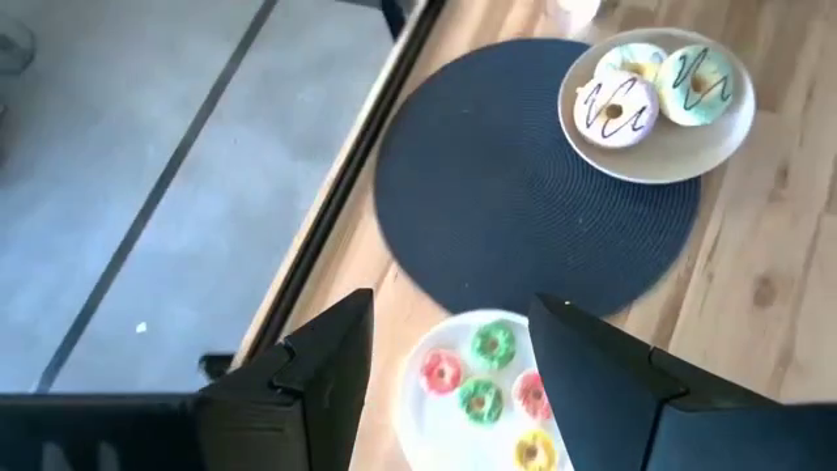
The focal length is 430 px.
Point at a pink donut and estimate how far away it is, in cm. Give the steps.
Position in the image: (440, 365)
Edges: (441, 349), (441, 394)
Span in the image = 394 - 349 = 45 px
Real span ~ 4.6 cm
Distance = focal length * real span / span in the image = 430 * 4.6 / 45 = 44.0 cm
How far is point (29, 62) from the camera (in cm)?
223.1
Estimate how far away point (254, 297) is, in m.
1.51
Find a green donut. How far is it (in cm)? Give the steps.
Position in the image: (480, 394)
Edges: (480, 378), (480, 424)
Span in the image = 424 - 378 = 46 px
Real span ~ 4.5 cm
Distance = focal length * real span / span in the image = 430 * 4.5 / 46 = 42.1 cm
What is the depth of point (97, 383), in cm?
156.3
